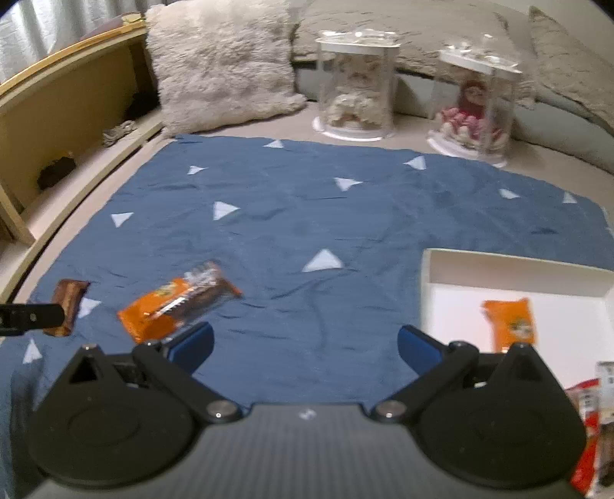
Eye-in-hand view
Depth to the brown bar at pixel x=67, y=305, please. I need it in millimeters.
264mm.
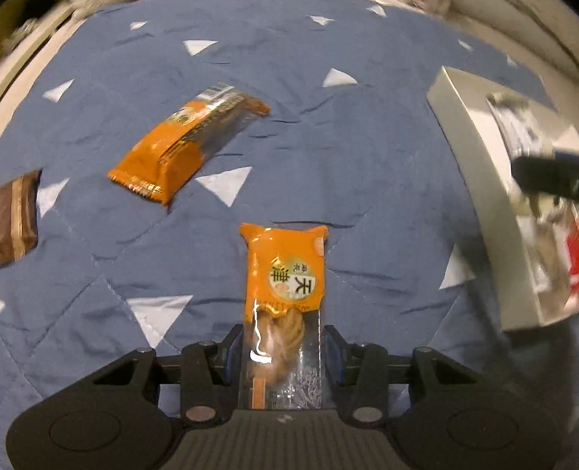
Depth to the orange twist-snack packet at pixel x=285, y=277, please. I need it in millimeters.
153mm.
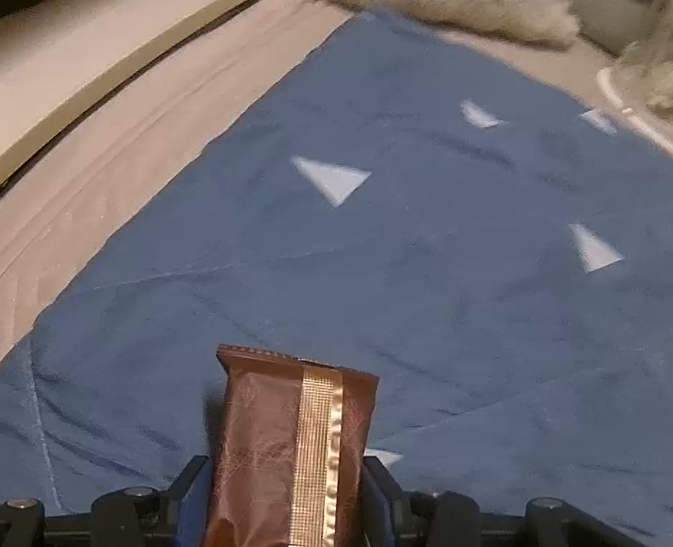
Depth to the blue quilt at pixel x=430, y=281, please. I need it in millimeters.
271mm.
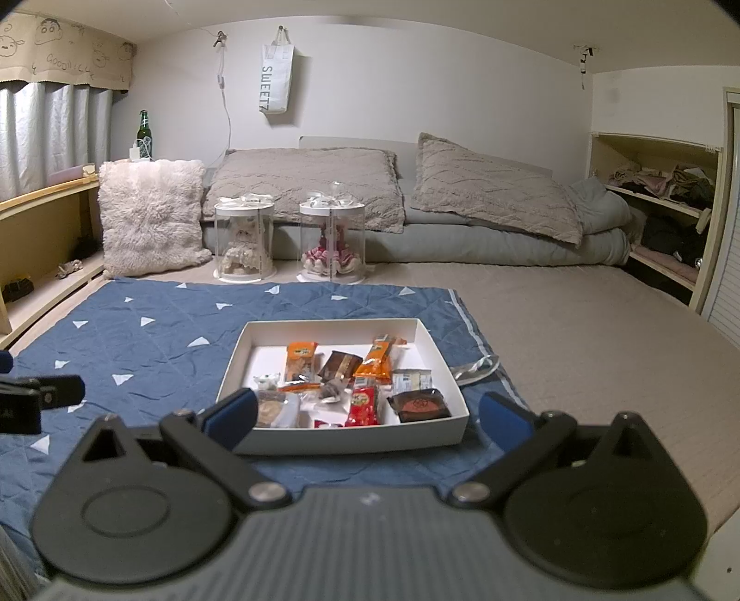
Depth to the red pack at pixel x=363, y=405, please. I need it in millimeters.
490mm.
